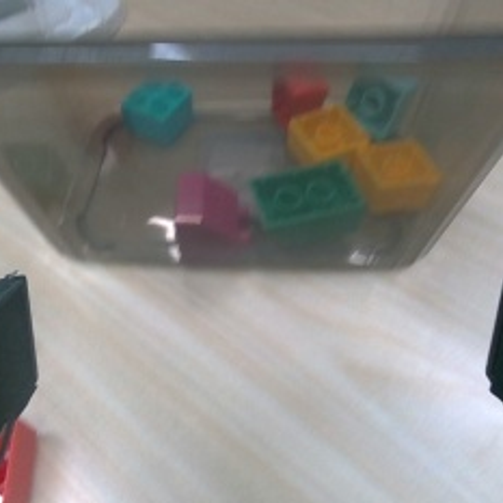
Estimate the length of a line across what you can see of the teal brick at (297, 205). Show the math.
Real size ≈ 4.0 cm
Opposite edges: (261, 213), (360, 192)
Size in the image = √((360 − 261)² + (213 − 192)²) = 101 px
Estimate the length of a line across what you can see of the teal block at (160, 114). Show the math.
Real size ≈ 2.2 cm
Opposite edges: (121, 114), (191, 114)
Size in the image = 191 − 121 = 70 px
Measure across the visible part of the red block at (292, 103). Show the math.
Real size ≈ 1.5 cm
Opposite edges: (273, 103), (322, 103)
Size in the image = 322 − 273 = 49 px
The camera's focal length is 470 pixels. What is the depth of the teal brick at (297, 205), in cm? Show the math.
Distance from the camera = focal length × real size / size in the image = 470 × 4.0 / 101 = 18.6 cm
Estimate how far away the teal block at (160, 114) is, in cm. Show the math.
Distance from the camera = focal length × real size / size in the image = 470 × 2.2 / 70 = 14.8 cm
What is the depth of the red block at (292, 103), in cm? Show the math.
Distance from the camera = focal length × real size / size in the image = 470 × 1.5 / 49 = 14.4 cm
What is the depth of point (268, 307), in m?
0.225
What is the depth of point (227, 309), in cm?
22.5
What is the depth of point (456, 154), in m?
0.158
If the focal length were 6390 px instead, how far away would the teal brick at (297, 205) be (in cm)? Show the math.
Distance from the camera = focal length × real size / size in the image = 6390 × 4.0 / 101 = 253.1 cm
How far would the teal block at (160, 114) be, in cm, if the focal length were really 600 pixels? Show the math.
Distance from the camera = focal length × real size / size in the image = 600 × 2.2 / 70 = 18.9 cm
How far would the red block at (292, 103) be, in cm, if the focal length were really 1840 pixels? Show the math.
Distance from the camera = focal length × real size / size in the image = 1840 × 1.5 / 49 = 56.3 cm
